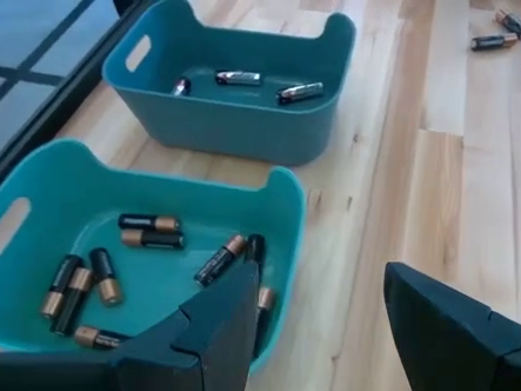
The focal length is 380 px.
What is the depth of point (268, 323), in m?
0.270
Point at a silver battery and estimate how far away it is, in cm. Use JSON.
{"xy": [304, 92], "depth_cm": 39.8}
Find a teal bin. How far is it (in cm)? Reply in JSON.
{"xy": [231, 121], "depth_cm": 31.3}
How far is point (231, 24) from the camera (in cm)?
49.5
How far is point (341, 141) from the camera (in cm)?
37.6
